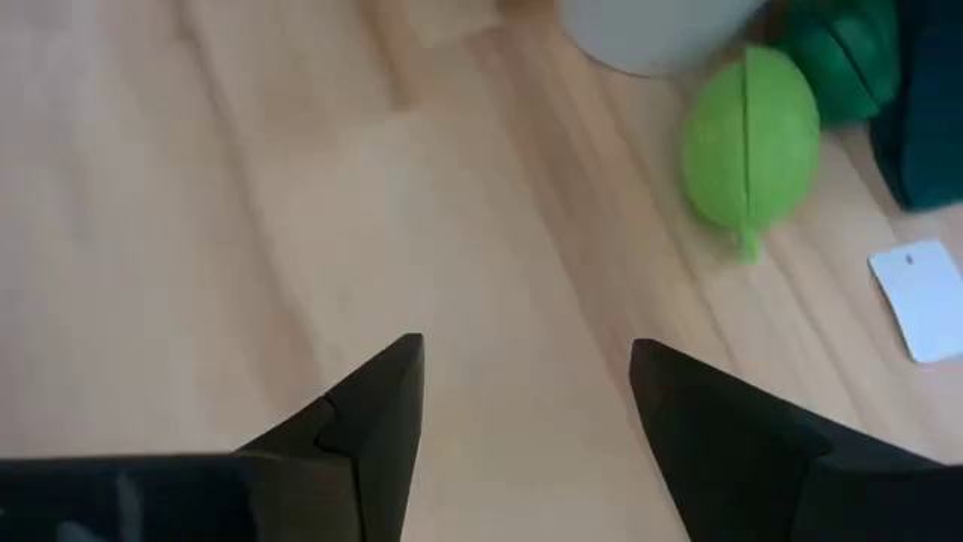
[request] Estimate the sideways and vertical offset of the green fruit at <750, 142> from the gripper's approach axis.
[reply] It's 0.092 metres right and 0.039 metres up.
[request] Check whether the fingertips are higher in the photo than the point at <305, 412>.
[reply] Yes.
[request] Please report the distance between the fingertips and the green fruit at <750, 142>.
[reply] Distance is 0.136 metres.
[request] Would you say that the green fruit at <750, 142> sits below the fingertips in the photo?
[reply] No.
